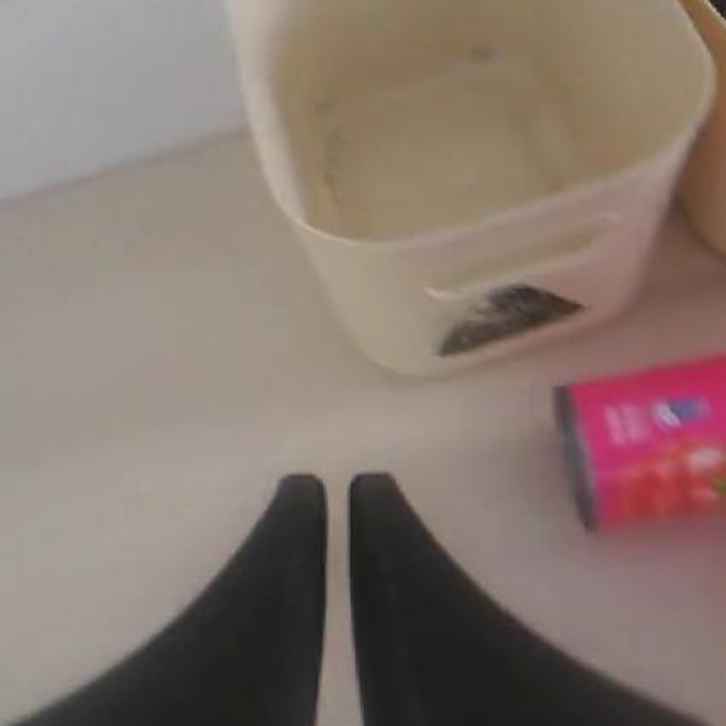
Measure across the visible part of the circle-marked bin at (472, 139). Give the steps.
Real size ~ 16.9 cm
Opposite edges: (265, 175), (677, 175)
Size in the image = 677 - 265 = 412 px
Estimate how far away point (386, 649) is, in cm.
7.5
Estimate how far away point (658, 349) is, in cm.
43.8
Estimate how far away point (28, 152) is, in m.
0.565
